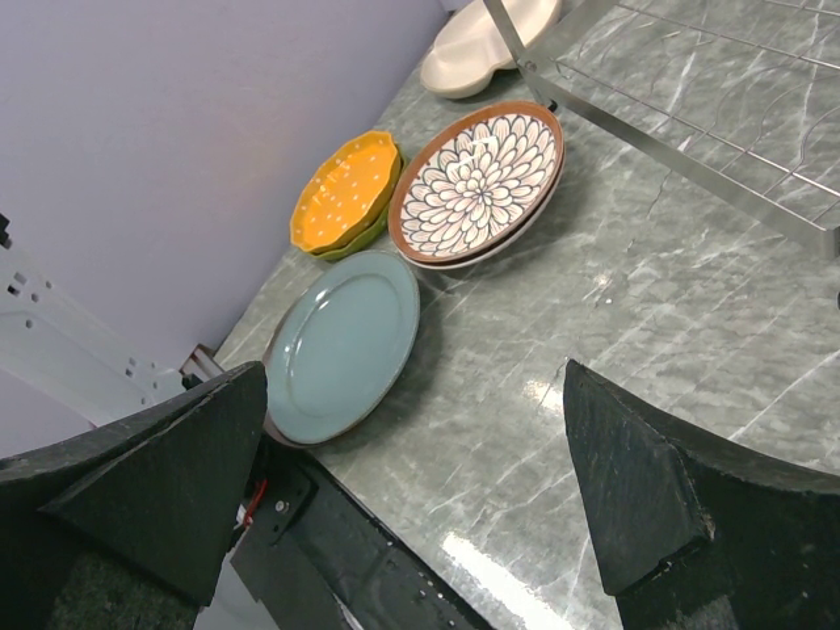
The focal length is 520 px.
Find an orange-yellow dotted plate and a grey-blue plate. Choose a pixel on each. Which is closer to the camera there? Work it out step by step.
Orange-yellow dotted plate: pixel (348, 190), depth ≈ 71.2 cm
Grey-blue plate: pixel (343, 344), depth ≈ 56.0 cm
Depths: 56.0 < 71.2
Closer to the camera: grey-blue plate
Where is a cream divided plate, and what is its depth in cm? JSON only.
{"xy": [467, 51], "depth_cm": 70.7}
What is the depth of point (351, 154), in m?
0.744
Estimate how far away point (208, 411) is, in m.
0.111
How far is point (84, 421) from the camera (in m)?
0.711
